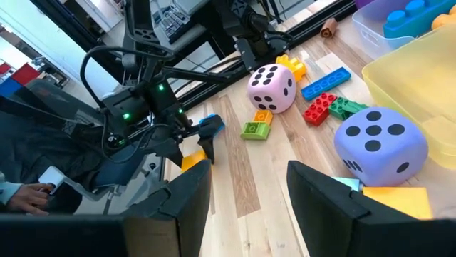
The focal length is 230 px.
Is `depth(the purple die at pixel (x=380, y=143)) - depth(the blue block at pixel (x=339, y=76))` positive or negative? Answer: Negative.
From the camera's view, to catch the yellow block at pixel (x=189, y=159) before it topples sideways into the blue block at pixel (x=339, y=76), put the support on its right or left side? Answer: Right.
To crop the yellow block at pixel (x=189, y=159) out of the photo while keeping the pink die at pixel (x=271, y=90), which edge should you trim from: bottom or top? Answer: Bottom.
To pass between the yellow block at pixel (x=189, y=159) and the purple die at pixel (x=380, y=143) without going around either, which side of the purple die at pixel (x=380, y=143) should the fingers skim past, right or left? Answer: Left.
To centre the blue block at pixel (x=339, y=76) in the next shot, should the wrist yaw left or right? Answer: Right.
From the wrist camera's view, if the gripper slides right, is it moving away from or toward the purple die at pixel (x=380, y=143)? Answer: Toward.
